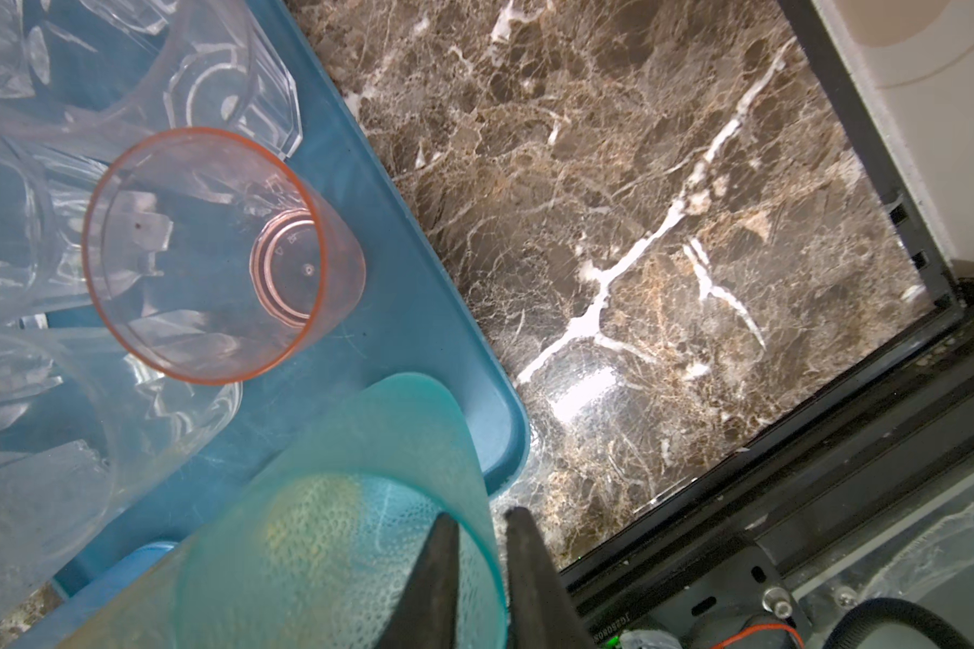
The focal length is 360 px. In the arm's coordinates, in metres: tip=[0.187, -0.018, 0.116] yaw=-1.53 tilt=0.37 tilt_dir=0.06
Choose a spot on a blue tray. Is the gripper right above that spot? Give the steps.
Blue tray: pixel (410, 330)
Going straight down, the gripper lands at: (486, 402)
Error right in the image ≈ -0.041 m
Error up in the image ≈ 0.037 m
Image right, in the arm's axes = (cos(yaw), sin(yaw)) = (cos(-1.53), sin(-1.53)) = (0.041, -0.999)
Image up, in the arm's axes = (-sin(yaw), cos(yaw)) = (0.999, 0.041)
Move = error right * image right + error up * image up = -0.041 * (0.041, -0.999) + 0.037 * (0.999, 0.041) = (0.035, 0.042) m
Target = tip + move = (0.187, -0.018) + (0.035, 0.042) = (0.222, 0.024) m
Length of the move = sqrt(0.035^2 + 0.042^2) = 0.055 m
Lined up (within 0.02 m)? 0.055 >= 0.02, so no
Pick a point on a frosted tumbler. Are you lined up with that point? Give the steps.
Frosted tumbler: pixel (92, 395)
Going straight down, the gripper lands at: (486, 402)
Error right in the image ≈ -0.127 m
Error up in the image ≈ 0.025 m
Image right, in the arm's axes = (cos(yaw), sin(yaw)) = (cos(-1.53), sin(-1.53)) = (0.041, -0.999)
Image up, in the arm's axes = (-sin(yaw), cos(yaw)) = (0.999, 0.041)
Move = error right * image right + error up * image up = -0.127 * (0.041, -0.999) + 0.025 * (0.999, 0.041) = (0.020, 0.128) m
Target = tip + move = (0.187, -0.018) + (0.020, 0.128) = (0.207, 0.110) m
Length of the move = sqrt(0.020^2 + 0.128^2) = 0.130 m
Lined up (within 0.02 m)? 0.130 >= 0.02, so no
